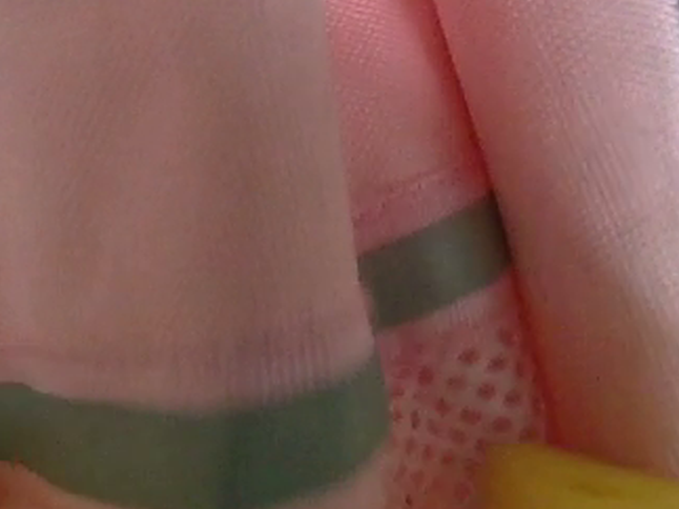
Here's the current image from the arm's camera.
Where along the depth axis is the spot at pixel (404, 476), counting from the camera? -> 10.2 centimetres.
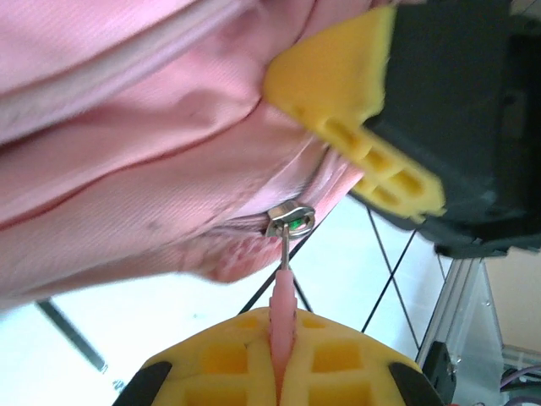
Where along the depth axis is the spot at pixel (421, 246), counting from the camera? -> 34.4 centimetres.
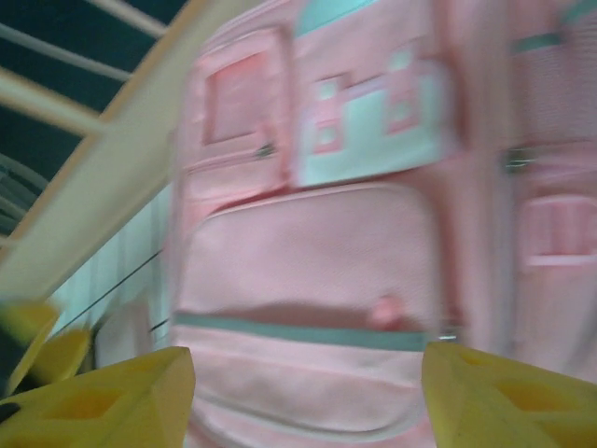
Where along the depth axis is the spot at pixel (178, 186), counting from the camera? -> 37.0 centimetres.
